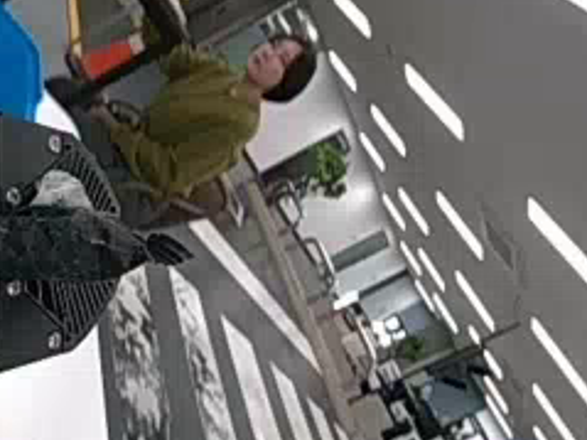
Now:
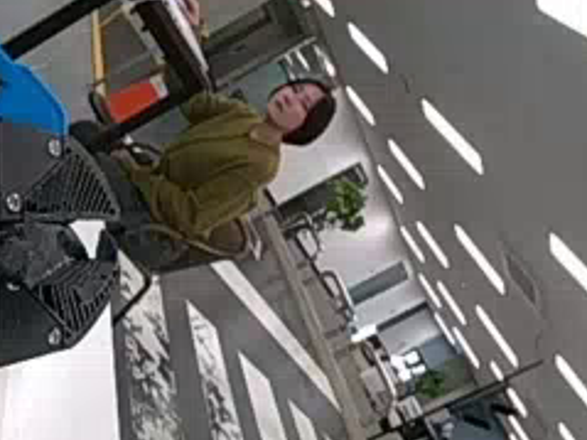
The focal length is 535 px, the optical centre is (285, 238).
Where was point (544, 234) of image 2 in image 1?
[522, 199]
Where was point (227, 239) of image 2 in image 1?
[207, 200]
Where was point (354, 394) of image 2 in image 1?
[336, 358]
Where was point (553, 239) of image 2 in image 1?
[532, 204]
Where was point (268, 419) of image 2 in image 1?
[251, 380]
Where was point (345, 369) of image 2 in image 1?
[326, 334]
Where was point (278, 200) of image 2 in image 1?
[260, 167]
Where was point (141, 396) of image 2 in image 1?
[123, 355]
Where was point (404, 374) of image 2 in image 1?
[384, 340]
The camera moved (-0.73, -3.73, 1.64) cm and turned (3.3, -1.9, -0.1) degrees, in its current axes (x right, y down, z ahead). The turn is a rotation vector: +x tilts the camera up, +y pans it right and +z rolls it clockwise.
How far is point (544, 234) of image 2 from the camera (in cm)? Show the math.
In image 1: (522, 199)
Lens distortion: small
Without the rotation = (522, 199) rotated by (-3.3, 1.9, 0.1) degrees = (543, 230)
Parallax in y = 230 - 234 = -4 px, too small to triangulate
Depth by eye ≈ 493.4 cm
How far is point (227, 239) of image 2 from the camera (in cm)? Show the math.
In image 1: (207, 200)
Lens distortion: small
Without the rotation = (207, 200) rotated by (-3.3, 1.9, 0.1) degrees = (225, 231)
Parallax in y = 231 - 239 = -8 px, too small to triangulate
Depth by eye ≈ 195.0 cm
